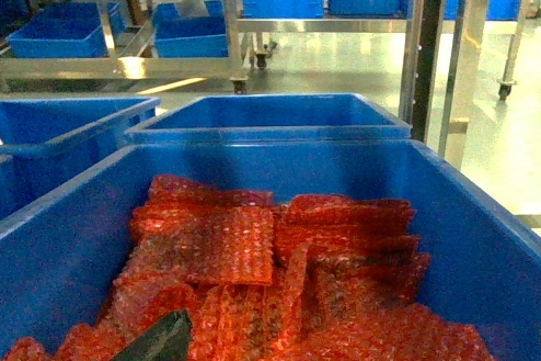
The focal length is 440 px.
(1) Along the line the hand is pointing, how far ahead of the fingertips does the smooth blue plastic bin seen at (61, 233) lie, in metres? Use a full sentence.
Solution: The along-axis distance from the fingertips to the smooth blue plastic bin seen at (61, 233) works out to 0.211 metres.
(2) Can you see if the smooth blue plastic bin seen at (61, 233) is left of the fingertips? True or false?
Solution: true
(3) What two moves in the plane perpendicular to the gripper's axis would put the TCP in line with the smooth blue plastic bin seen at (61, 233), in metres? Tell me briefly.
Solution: Move 0.216 metres left and 0.106 metres down.
